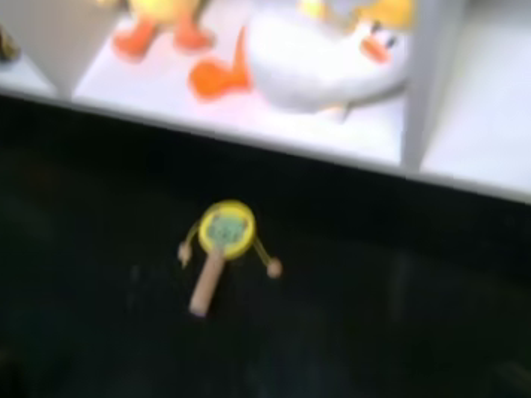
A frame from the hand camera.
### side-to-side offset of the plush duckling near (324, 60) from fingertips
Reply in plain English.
Should be 2.4 centimetres to the right.

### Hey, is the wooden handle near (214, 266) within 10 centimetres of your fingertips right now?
no

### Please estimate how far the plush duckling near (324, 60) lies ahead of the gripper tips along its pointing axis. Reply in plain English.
Still 26.1 centimetres.

